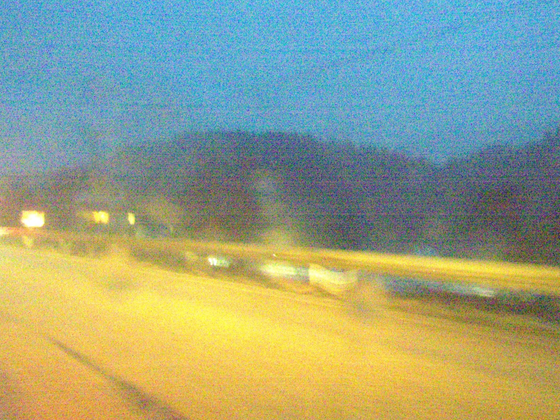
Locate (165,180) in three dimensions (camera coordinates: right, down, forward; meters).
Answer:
(-1.17, -0.30, 4.26)

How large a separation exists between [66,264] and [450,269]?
10427 mm

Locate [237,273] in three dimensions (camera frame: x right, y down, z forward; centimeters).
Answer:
(-309, 457, 3038)

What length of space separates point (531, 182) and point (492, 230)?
322 cm

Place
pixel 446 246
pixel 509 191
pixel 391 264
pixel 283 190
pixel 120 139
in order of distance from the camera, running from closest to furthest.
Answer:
pixel 283 190 → pixel 120 139 → pixel 446 246 → pixel 391 264 → pixel 509 191

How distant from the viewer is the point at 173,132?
10.4 feet

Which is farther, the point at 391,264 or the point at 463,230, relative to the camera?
the point at 463,230

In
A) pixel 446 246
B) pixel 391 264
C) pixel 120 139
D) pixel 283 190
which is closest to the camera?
pixel 283 190

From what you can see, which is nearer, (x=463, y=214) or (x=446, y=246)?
(x=446, y=246)

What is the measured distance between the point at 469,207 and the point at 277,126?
20.2 metres

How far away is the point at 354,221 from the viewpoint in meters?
51.8

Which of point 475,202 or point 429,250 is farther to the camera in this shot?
point 475,202

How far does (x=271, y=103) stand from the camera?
6.19 ft

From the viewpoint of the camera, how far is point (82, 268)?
429 inches

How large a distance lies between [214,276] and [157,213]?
3606cm

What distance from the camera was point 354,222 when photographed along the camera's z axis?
51911 mm

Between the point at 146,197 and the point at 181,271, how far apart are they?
29033 millimetres

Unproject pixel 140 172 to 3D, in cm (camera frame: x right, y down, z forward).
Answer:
(-113, -30, 334)

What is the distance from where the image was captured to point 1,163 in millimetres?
17642

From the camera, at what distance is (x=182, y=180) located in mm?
35739

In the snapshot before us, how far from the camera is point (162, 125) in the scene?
307 centimetres

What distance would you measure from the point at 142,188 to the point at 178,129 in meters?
0.73

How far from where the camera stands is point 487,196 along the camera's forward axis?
19812mm
